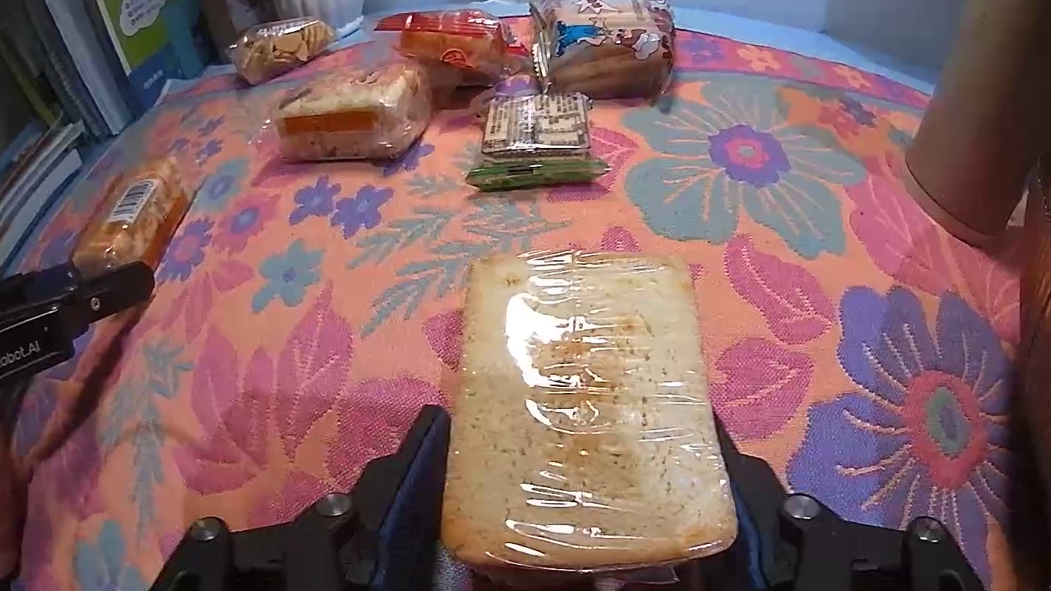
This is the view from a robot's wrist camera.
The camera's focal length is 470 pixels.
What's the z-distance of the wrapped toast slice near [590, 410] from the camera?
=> 9.0cm.
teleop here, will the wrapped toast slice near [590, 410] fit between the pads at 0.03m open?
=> Nope.
